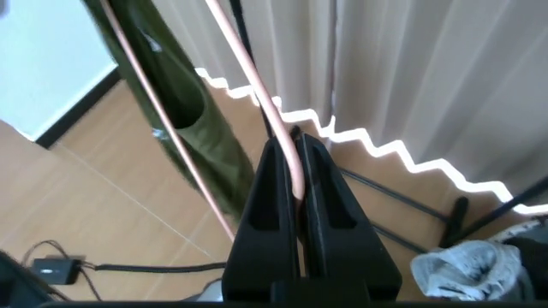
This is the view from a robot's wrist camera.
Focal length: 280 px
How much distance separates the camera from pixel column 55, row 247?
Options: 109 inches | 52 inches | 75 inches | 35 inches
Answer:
52 inches
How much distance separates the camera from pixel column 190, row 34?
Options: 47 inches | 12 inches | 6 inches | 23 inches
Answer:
47 inches
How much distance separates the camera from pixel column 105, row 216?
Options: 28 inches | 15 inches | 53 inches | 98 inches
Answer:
53 inches
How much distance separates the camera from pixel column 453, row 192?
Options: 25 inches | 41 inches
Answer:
41 inches
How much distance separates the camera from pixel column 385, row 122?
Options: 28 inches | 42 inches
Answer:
42 inches
